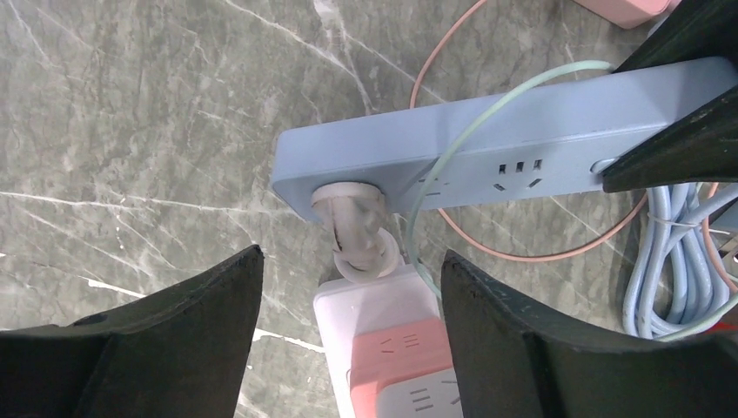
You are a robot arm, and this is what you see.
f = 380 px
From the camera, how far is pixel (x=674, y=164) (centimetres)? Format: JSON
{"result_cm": 12.5}
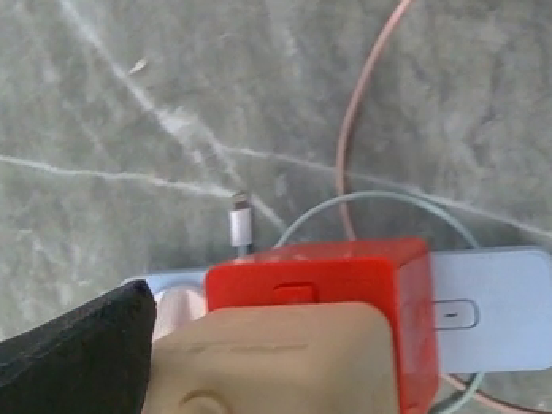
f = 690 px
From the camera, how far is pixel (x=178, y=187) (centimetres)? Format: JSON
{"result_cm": 31.3}
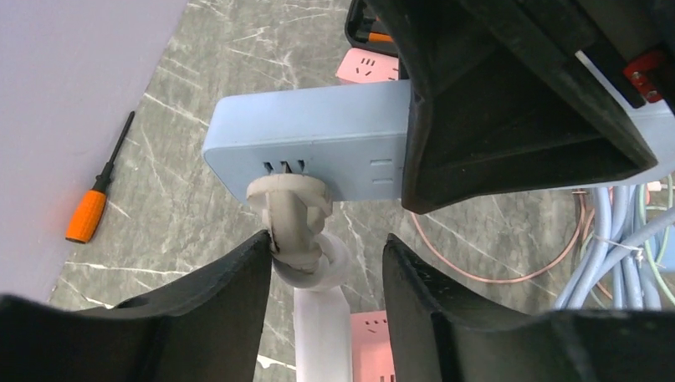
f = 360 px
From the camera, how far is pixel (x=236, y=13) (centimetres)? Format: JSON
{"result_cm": 52.6}
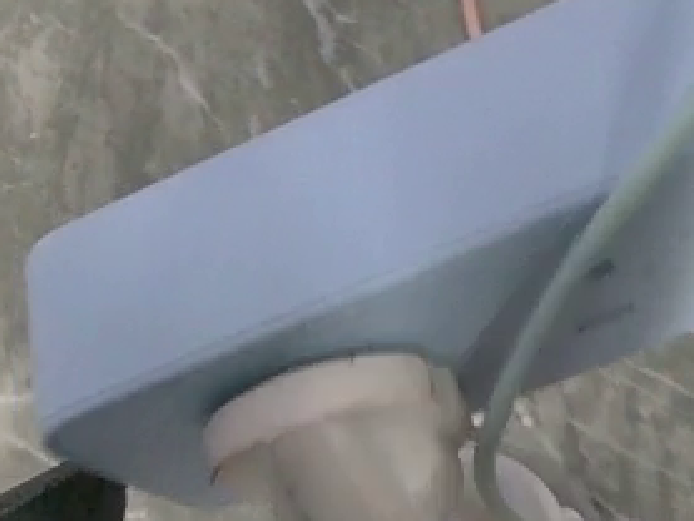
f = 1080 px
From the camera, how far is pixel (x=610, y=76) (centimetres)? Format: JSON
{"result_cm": 11.1}
